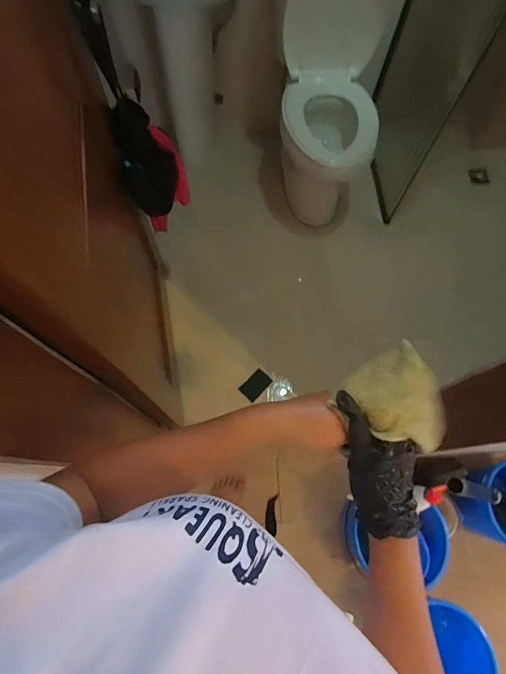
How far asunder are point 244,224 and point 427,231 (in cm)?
75.1

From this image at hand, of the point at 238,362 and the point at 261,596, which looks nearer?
the point at 261,596

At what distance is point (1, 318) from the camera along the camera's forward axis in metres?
0.376

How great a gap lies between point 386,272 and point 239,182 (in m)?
0.715

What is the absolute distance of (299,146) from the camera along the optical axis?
1.393 metres

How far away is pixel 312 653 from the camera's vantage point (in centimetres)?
20.7

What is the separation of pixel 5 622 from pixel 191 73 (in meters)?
1.542

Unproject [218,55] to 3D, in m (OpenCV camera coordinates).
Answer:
(-0.129, -1.041, 1.375)

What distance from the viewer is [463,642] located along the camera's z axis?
93.2cm

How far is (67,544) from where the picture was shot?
0.173 meters

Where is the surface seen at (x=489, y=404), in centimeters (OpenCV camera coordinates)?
(41.6, 11.8, 66.1)

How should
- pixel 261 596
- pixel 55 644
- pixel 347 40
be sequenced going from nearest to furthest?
pixel 55 644, pixel 261 596, pixel 347 40

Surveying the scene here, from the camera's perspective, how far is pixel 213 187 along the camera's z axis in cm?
148.7

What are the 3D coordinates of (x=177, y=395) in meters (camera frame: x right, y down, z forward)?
(-0.218, 0.169, 1.105)

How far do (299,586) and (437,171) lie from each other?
1.996 m

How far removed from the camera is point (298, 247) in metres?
1.635

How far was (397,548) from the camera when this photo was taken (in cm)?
34.3

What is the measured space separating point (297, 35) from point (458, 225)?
2.951 feet

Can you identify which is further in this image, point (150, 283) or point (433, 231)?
point (433, 231)

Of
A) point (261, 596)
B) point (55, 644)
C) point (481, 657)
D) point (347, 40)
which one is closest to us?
point (55, 644)

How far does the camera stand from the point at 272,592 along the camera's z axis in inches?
8.65

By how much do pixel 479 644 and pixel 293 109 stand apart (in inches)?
64.32
